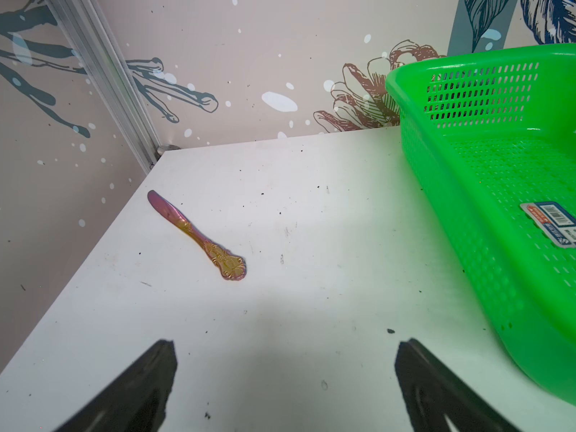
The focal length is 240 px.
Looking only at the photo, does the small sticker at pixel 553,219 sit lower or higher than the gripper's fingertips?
In the photo, the small sticker at pixel 553,219 appears higher than the gripper's fingertips.
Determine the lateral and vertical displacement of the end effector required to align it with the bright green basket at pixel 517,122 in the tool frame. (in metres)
To line the gripper up with the bright green basket at pixel 517,122 in its own frame, it should move 0.324 metres right and 0.039 metres up.
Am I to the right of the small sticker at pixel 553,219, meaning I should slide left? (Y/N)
N.
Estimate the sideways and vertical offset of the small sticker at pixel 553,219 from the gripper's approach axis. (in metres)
The in-plane displacement from the gripper axis to the small sticker at pixel 553,219 amounts to 0.258 metres right and 0.025 metres down.
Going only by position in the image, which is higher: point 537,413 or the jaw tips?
The jaw tips are higher in the image.
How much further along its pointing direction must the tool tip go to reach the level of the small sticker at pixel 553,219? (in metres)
The small sticker at pixel 553,219: 0.143 metres.
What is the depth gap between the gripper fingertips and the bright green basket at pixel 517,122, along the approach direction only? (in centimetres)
About 29.2 centimetres along the axis.
